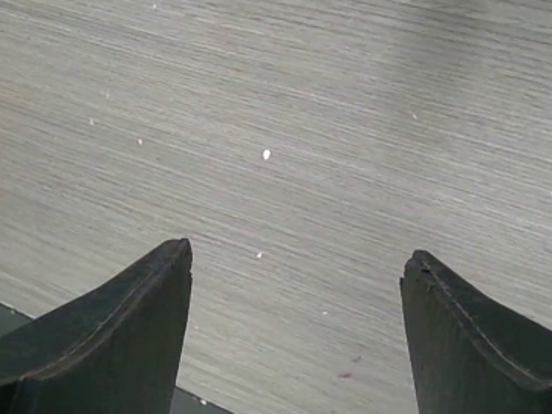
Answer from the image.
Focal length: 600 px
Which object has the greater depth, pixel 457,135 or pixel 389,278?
That would be pixel 389,278.
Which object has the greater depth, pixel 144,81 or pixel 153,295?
That would be pixel 144,81.
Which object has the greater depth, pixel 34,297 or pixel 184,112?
That would be pixel 34,297.
